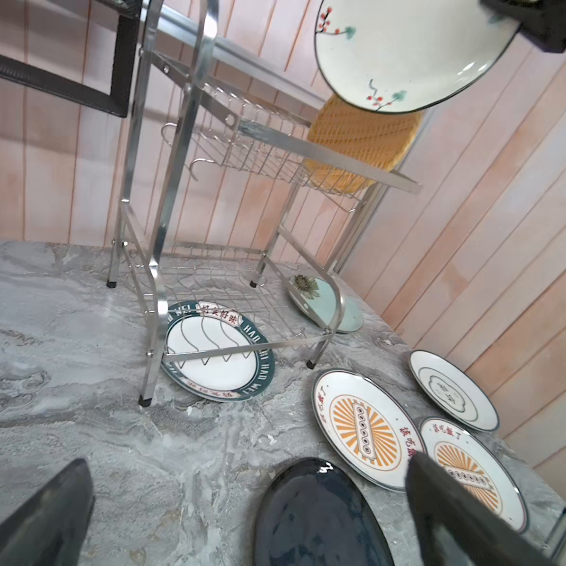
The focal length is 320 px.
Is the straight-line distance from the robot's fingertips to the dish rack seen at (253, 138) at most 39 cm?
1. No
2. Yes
2.
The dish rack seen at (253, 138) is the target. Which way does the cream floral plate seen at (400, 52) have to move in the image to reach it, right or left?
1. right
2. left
2.
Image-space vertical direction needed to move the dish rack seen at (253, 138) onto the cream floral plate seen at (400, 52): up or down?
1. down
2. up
2.
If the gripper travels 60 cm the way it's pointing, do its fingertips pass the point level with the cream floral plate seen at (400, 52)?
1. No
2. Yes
2.
